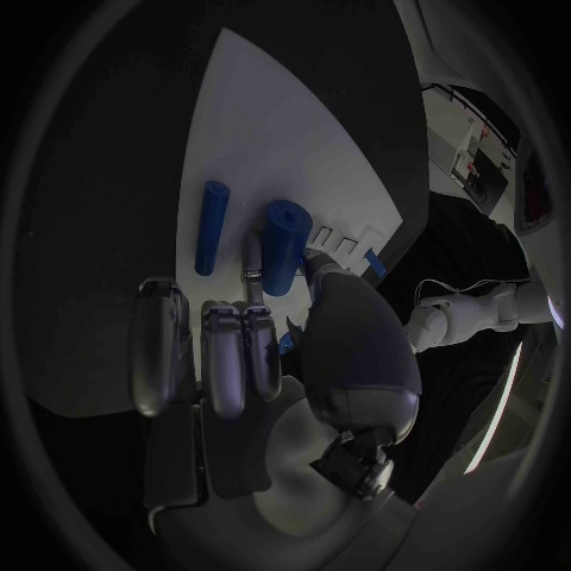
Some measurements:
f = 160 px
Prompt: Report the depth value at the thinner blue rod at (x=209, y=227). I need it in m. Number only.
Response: 0.083

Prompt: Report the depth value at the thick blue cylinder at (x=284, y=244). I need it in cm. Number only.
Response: 10.3

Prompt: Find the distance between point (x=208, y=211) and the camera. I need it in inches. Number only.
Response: 3.0

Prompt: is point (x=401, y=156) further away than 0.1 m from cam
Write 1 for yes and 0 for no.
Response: 1

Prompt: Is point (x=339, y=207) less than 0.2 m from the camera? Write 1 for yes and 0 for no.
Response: 1

